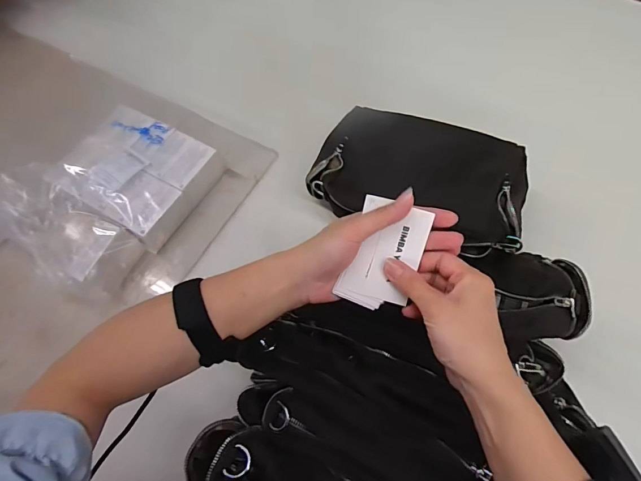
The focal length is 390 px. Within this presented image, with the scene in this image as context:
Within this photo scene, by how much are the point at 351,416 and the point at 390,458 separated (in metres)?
0.053

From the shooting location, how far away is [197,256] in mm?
601

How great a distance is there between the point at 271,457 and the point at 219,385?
100 mm

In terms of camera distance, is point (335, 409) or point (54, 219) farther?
point (54, 219)

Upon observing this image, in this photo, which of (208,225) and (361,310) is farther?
(208,225)

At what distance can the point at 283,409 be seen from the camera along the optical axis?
38.7cm

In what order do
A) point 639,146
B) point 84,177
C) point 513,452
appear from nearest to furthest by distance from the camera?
point 513,452, point 84,177, point 639,146

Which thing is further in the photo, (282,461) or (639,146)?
(639,146)

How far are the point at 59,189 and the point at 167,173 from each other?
150mm

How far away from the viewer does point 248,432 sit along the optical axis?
386mm

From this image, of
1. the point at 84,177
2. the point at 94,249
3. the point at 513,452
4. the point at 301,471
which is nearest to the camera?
the point at 513,452

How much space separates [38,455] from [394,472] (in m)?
0.291

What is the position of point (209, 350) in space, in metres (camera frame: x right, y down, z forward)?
(-0.097, 0.096, 0.343)

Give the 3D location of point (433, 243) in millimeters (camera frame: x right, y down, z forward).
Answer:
(97, 2, 337)

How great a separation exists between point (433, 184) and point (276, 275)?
13.38 inches

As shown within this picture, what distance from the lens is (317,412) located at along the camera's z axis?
15.25 inches

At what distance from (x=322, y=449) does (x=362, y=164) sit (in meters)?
0.370

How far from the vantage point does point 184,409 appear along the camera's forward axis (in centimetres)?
42.1

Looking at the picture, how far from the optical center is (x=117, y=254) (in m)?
0.554

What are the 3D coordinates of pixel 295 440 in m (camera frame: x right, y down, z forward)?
(-0.024, 0.193, 0.380)

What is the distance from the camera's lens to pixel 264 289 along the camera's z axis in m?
0.331

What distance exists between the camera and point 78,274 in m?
0.519

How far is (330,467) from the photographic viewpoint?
372 millimetres
